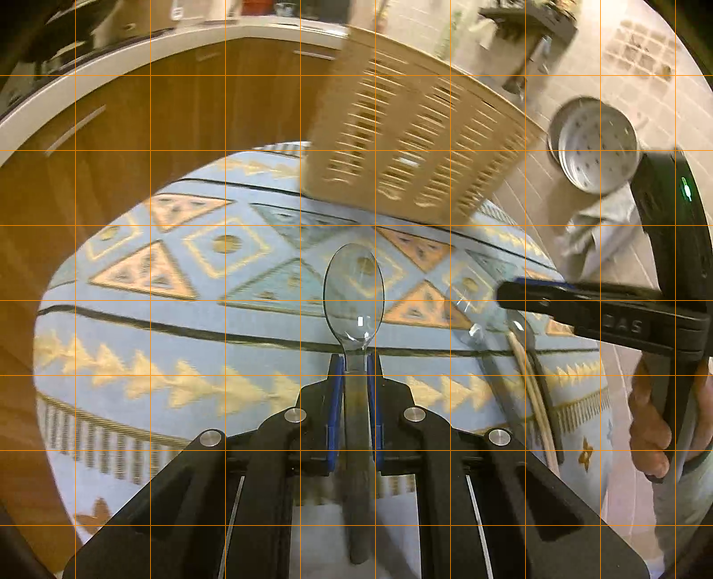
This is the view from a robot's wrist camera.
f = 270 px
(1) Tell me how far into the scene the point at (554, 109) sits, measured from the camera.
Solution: Approx. 22.2 in
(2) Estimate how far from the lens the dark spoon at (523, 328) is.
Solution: Approx. 9.3 in
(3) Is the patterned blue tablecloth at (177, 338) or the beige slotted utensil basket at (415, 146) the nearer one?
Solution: The patterned blue tablecloth
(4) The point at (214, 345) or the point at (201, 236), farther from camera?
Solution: The point at (201, 236)
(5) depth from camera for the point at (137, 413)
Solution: Approx. 3.9 in
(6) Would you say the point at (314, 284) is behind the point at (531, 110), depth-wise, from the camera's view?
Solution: No
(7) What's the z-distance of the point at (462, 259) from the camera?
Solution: Approx. 9.9 in
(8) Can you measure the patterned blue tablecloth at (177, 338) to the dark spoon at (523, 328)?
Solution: Approx. 11.3 in
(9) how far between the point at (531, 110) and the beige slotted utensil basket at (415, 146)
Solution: Approx. 37.3 in
